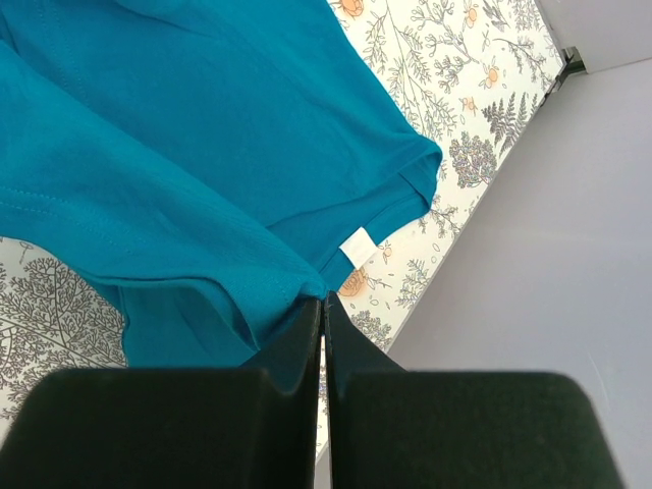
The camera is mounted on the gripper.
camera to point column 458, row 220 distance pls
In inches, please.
14.9
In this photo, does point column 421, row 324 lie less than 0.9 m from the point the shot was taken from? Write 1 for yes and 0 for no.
1
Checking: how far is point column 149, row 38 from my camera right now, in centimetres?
22.4
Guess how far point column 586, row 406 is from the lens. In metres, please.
0.032
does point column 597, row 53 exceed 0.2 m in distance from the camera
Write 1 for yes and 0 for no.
1
